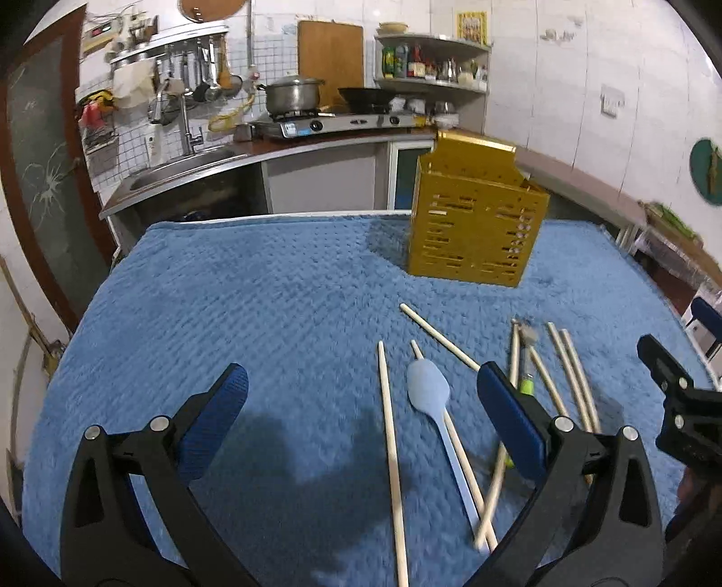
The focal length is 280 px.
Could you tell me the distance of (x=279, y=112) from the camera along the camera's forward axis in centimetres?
97.8

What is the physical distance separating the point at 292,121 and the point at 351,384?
3.377ft

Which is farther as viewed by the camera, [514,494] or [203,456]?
[514,494]

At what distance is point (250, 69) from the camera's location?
0.995 metres

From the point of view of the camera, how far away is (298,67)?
1.150m

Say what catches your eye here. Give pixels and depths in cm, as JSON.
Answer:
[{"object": "pale blue spoon", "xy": [429, 388], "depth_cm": 20.9}, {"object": "blue quilted cloth", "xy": [180, 294], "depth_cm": 29.7}]

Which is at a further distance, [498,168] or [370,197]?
[370,197]

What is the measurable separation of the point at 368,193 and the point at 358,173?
13.9 cm

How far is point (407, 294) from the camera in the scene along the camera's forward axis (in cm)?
30.9

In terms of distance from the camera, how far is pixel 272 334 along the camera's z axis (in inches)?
10.21

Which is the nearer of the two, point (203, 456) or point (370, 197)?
point (203, 456)

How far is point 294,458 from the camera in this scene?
0.562ft

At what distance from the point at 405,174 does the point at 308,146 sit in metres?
0.571

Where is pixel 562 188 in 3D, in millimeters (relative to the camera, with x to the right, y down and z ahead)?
(805, -396, 842)

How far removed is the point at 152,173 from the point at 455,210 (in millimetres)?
1185

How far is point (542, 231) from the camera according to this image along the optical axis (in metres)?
0.458

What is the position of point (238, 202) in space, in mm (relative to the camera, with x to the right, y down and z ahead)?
(-486, -339, 995)

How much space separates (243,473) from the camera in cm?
15.7
